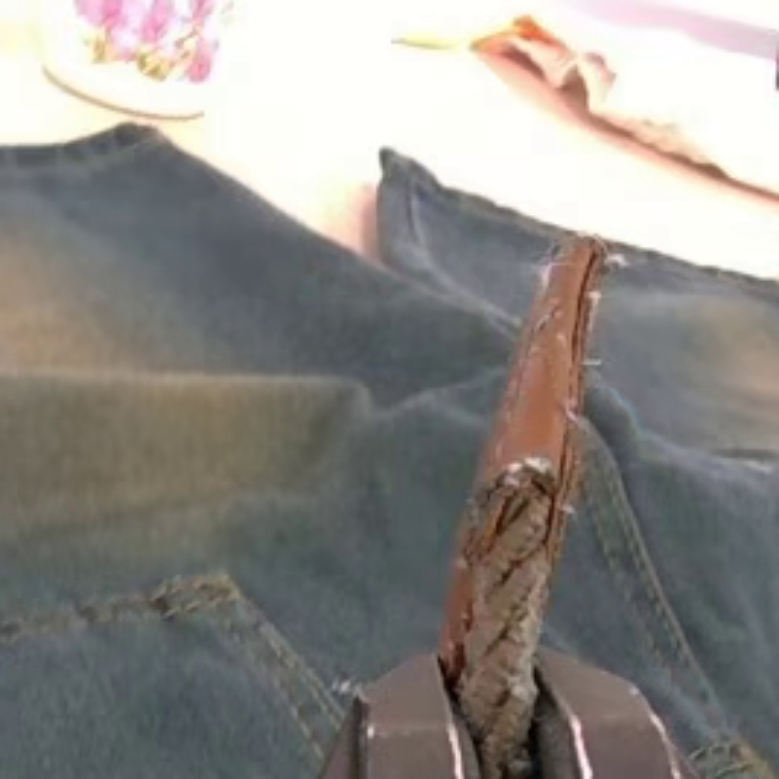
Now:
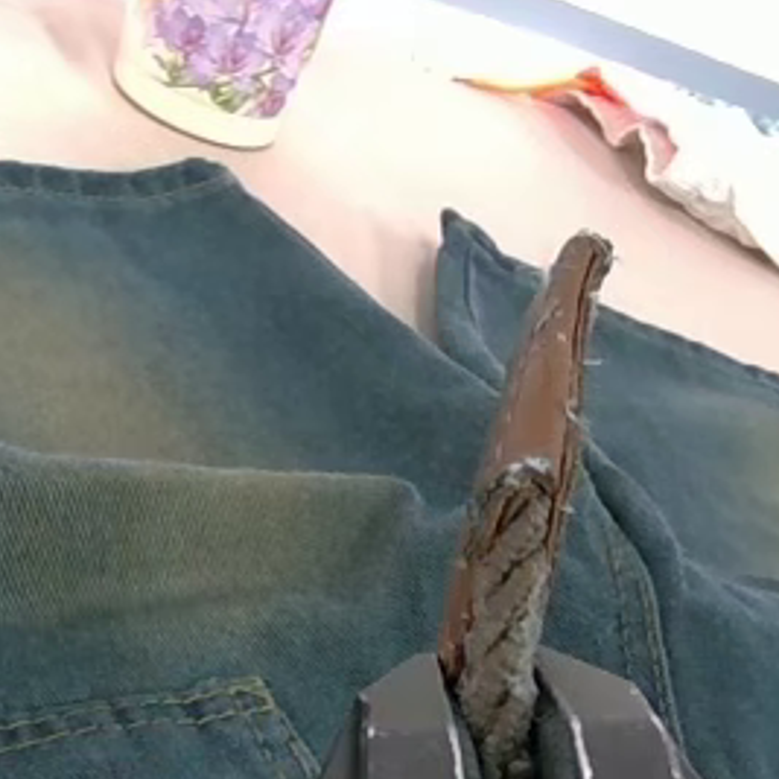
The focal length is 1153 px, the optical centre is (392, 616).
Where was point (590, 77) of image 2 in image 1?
[525, 23]
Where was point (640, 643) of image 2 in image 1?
[605, 509]
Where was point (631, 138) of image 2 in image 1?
[572, 75]
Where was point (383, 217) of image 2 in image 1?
[319, 156]
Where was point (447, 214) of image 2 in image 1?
[385, 152]
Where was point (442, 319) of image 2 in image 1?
[386, 244]
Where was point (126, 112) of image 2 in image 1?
[57, 93]
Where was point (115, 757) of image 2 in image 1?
[81, 647]
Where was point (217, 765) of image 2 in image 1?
[185, 650]
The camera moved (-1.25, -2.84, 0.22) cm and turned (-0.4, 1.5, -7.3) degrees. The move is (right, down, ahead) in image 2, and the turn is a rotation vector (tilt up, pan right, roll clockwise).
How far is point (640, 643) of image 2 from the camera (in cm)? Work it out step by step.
In image 1: (605, 509)
Lens distortion: small
Without the rotation = (605, 509) rotated by (0.4, -1.5, 7.3) degrees = (586, 527)
Shift in y = 527 - 643 = -116 px
Pixels from centre = 527 - 616 = -89 px
Depth = (focal length × move down - pixels from centre × move ahead) / shift = (1153 × (-2.84) - (-89) × 0.22) / (-116) = (-3274.52 - (-19.58)) / (-116) = -3254.94 / (-116) = 28.1 cm
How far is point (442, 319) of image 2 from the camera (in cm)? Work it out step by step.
In image 1: (386, 244)
Lens distortion: small
Without the rotation = (386, 244) rotated by (0.4, -1.5, 7.3) degrees = (404, 235)
Shift in y = 235 - 319 = -84 px
Pixels from centre = 235 - 616 = -381 px
Depth = (focal length × move down - pixels from centre × move ahead) / shift = (1153 × (-2.84) - (-381) × 0.22) / (-84) = (-3274.52 - (-83.82)) / (-84) = -3190.7 / (-84) = 38.0 cm
